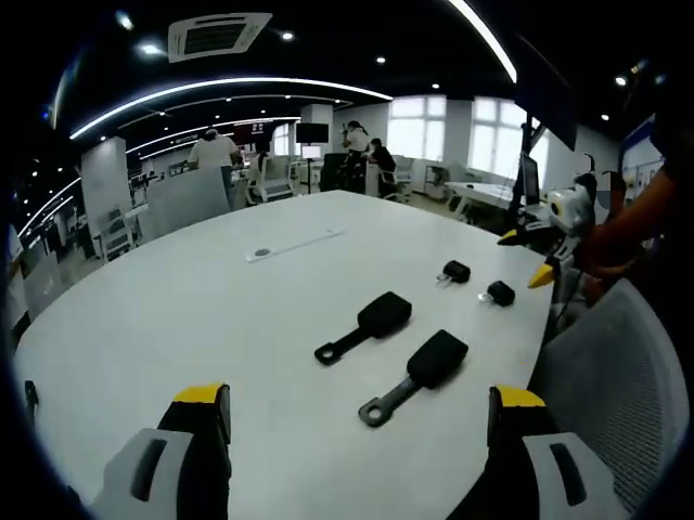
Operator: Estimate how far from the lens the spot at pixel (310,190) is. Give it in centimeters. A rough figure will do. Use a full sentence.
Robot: From the lens, the spot at pixel (310,190) is about 353 cm away.
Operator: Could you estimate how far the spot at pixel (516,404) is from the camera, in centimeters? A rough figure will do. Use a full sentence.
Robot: Looking through the camera, the spot at pixel (516,404) is about 7 cm away.
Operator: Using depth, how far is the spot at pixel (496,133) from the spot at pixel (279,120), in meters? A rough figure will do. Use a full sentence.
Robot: Between the spot at pixel (496,133) and the spot at pixel (279,120), the distance is 5.70 m.
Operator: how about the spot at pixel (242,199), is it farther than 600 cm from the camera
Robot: no
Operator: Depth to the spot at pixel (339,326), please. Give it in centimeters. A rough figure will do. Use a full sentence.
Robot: The range from the camera to the spot at pixel (339,326) is 34 cm.
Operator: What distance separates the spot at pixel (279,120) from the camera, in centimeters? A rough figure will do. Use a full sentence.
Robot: From the lens, the spot at pixel (279,120) is about 529 cm away.
